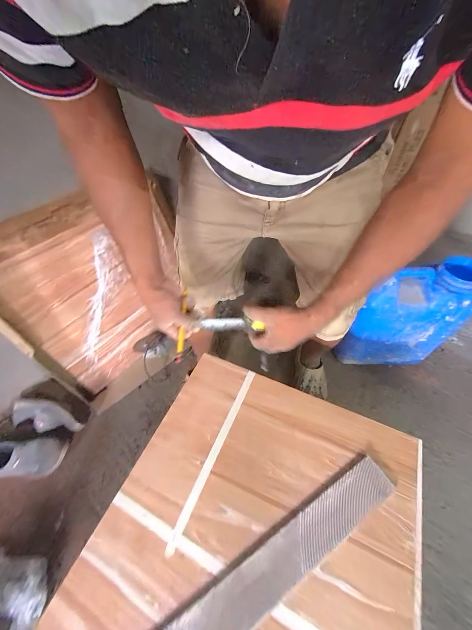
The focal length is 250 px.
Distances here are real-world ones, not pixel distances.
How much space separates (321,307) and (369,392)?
32.11 inches

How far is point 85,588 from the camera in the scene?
1.423ft

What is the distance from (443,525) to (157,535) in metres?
0.86

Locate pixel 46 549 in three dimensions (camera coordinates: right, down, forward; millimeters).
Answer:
(-555, 686, 722)

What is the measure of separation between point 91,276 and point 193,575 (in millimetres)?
875

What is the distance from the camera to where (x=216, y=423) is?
587mm

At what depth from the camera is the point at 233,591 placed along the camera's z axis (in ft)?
1.35

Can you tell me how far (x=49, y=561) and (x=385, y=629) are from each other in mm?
865

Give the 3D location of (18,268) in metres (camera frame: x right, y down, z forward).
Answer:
(-0.654, -0.139, 0.740)

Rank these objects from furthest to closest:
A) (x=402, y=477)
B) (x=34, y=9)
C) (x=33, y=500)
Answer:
(x=33, y=500), (x=402, y=477), (x=34, y=9)

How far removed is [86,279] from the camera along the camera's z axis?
0.88m

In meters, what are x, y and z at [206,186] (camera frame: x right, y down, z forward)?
(-0.060, -0.263, 0.503)

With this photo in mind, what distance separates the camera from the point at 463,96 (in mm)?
201

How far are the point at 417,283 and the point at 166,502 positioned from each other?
0.88 m

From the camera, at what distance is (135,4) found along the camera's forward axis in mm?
144

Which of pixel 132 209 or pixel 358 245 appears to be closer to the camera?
pixel 358 245

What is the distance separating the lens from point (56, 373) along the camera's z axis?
883 millimetres

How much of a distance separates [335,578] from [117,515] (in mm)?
409

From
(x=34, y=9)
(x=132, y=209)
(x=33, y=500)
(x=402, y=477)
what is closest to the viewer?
(x=34, y=9)

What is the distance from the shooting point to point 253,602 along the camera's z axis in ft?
1.32

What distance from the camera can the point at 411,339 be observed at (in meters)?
0.84

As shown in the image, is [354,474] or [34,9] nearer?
[34,9]
